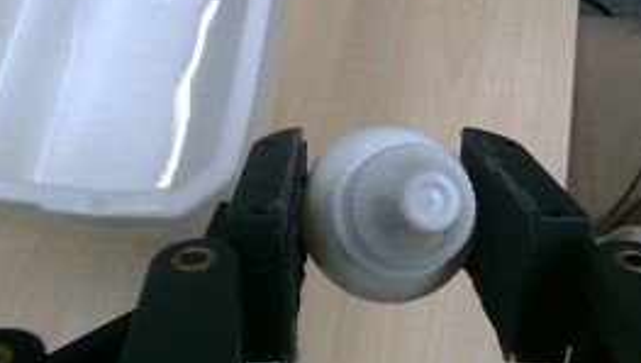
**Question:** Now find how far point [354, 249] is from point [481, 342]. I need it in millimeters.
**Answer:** It's about 200 millimeters.

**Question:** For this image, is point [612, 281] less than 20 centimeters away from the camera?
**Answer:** Yes

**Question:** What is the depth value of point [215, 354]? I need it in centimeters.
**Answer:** Roughly 5.6 centimeters from the viewpoint.

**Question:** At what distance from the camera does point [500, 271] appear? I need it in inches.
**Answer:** It's roughly 3.3 inches from the lens.

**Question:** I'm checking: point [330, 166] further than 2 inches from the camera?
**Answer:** Yes

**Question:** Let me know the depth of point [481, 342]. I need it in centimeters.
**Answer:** Close to 26.0 centimeters.

